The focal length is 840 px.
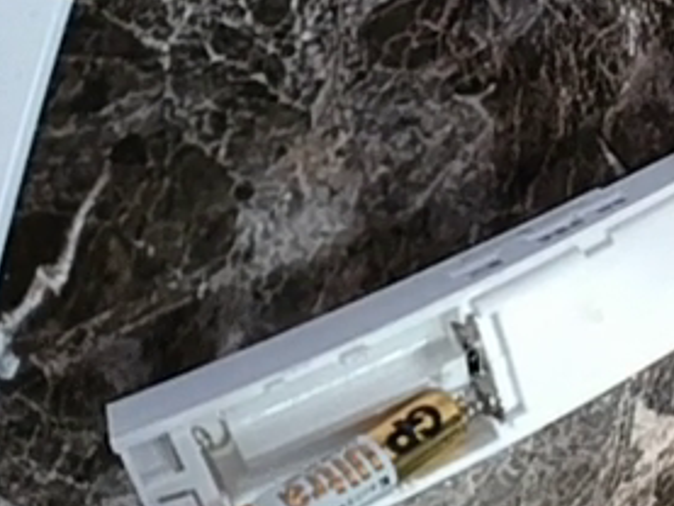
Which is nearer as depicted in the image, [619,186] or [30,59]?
[30,59]

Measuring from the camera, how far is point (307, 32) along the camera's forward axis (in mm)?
144

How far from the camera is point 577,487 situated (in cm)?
16.7

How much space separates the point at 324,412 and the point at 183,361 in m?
0.03

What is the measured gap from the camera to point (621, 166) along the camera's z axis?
0.537 ft

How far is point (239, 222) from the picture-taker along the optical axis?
0.14 m

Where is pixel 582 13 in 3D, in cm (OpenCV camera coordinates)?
(5.0, -4.7, 15.9)

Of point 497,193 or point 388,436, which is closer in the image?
point 388,436

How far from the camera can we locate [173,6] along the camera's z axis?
13.7 cm

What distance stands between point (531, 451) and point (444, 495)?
0.02m

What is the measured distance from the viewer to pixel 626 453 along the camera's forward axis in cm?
17.0

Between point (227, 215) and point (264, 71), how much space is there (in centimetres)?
2.6

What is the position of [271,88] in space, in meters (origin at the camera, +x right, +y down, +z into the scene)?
(-0.011, -0.028, 0.143)

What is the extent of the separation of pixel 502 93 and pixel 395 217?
3.2cm

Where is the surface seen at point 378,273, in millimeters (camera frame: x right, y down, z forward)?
(7, 4, 151)

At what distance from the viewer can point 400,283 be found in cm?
14.3

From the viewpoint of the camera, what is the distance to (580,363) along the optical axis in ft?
0.45

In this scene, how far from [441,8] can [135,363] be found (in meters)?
0.09

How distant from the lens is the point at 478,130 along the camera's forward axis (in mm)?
154

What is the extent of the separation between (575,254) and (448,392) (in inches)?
1.20
